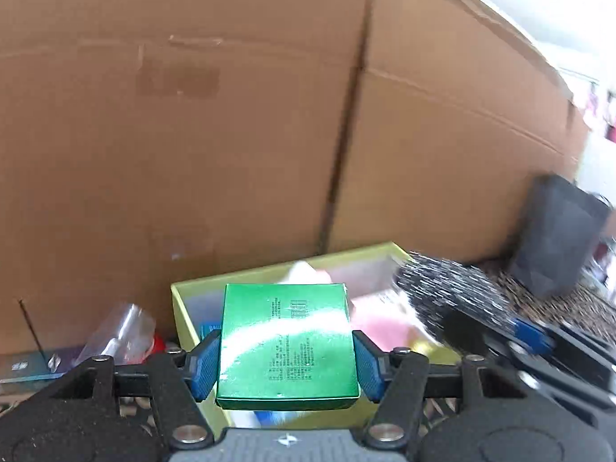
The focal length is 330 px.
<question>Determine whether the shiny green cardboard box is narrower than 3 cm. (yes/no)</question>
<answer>No.</answer>
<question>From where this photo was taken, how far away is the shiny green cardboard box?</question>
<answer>12.1 cm.</answer>
